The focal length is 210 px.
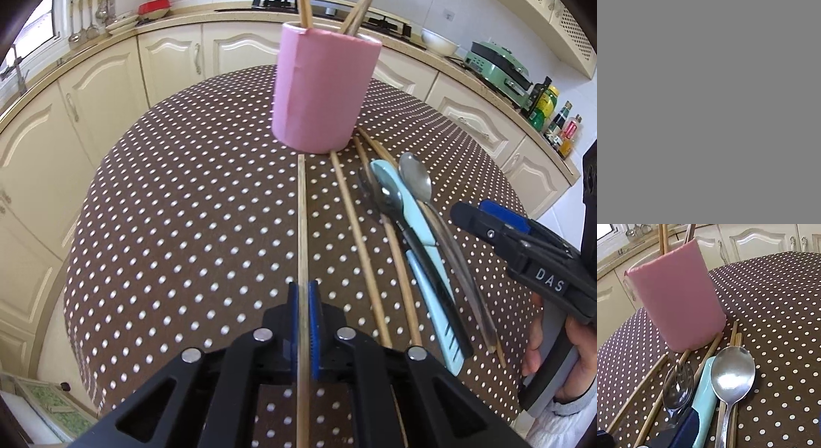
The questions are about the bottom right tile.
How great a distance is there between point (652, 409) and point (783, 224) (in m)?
0.714

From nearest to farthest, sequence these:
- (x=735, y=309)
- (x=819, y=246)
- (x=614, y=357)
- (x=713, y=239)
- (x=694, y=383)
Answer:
(x=694, y=383) → (x=735, y=309) → (x=614, y=357) → (x=819, y=246) → (x=713, y=239)

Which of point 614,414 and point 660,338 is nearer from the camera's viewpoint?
point 614,414

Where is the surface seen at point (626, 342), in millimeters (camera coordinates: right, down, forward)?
(-139, 8, 324)

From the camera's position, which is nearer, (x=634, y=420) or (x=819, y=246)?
(x=634, y=420)

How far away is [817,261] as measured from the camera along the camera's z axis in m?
0.309

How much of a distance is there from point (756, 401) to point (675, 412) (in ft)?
0.221

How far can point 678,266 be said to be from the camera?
18.6 cm

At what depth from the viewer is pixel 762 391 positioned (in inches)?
6.12

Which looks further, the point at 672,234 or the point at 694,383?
the point at 672,234

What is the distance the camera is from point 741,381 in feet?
0.514

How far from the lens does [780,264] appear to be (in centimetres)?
34.1

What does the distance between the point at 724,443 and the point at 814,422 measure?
64mm

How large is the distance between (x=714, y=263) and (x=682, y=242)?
91.2cm

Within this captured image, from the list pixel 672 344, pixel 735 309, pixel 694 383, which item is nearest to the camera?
pixel 694 383

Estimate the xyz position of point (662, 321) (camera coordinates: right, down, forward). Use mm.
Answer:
(-51, -17, 220)

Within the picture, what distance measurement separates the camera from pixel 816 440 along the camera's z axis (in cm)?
10.7

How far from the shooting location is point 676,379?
7.23 inches

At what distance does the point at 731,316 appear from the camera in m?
0.259

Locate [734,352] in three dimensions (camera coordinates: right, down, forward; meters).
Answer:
(0.021, 0.014, 0.171)

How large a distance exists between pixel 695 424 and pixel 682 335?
5.21 inches

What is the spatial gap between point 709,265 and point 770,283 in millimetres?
902

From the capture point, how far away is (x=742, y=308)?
264 millimetres
